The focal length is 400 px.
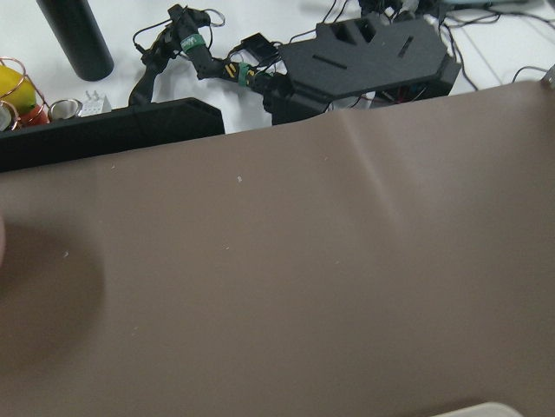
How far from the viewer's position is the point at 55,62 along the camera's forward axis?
74.5cm

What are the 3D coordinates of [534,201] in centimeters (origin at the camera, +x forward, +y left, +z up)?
(49.3, -31.4, 1.1)

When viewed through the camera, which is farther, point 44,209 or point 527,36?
point 527,36

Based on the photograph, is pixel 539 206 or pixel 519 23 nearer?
pixel 539 206

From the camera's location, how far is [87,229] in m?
0.469

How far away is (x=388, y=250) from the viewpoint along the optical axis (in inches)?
18.12

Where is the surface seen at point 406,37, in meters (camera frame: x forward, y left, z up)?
(0.610, -0.194, 0.262)

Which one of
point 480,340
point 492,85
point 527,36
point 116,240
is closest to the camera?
point 480,340

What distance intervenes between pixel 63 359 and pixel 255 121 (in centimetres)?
45.2

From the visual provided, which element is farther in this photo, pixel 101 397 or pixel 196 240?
pixel 196 240

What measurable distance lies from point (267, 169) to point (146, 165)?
15.3 cm

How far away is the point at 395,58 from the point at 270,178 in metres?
0.268

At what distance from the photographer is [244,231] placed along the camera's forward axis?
470 millimetres

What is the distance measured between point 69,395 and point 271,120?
0.489 metres

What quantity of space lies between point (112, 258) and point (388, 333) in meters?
0.310

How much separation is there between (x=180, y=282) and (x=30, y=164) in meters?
0.273

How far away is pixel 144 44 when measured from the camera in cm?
77.0

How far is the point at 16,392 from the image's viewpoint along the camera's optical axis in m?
0.384

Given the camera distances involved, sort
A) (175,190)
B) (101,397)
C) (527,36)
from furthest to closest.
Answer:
(527,36)
(175,190)
(101,397)

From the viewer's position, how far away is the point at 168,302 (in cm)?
42.8

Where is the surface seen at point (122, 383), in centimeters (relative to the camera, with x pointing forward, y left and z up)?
(38.9, 15.0, -16.6)

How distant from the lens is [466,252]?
0.460 meters

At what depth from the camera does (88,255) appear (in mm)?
452
